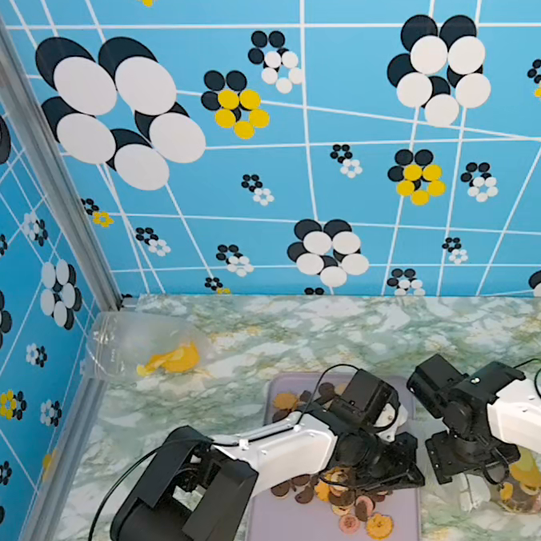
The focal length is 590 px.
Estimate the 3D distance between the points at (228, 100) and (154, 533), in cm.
70.9
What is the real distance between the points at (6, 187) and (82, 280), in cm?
28.1
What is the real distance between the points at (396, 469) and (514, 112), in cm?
60.6
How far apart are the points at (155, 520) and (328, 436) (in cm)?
22.2
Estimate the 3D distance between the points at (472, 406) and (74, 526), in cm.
67.5
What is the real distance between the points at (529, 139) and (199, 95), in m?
0.55
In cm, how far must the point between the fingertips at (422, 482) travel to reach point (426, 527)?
7.1
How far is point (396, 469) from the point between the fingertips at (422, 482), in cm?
10.5
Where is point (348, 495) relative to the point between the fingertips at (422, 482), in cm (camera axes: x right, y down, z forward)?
-11.5, 2.4, 1.8
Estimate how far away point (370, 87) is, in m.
0.94
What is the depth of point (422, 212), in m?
1.10
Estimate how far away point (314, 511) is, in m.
0.93
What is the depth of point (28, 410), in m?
0.98
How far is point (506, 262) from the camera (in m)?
1.19
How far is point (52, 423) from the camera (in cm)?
105.5
